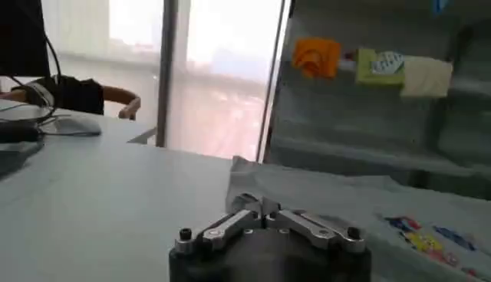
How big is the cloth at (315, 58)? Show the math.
Actual size ≈ 18.2 cm
Edge pixels: (293, 57), (338, 59)
Size in the image = √((338 - 293)² + (59 - 57)²) = 45 px
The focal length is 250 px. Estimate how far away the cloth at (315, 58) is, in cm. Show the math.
Depth = focal length × actual size / size in the image = 250 × 18.2 / 45 = 101.1 cm
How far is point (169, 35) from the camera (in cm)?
162.1
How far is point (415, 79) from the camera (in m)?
1.020
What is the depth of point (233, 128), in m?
1.731
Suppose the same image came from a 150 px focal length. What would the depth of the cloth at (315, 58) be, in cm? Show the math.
Depth = focal length × actual size / size in the image = 150 × 18.2 / 45 = 60.7 cm
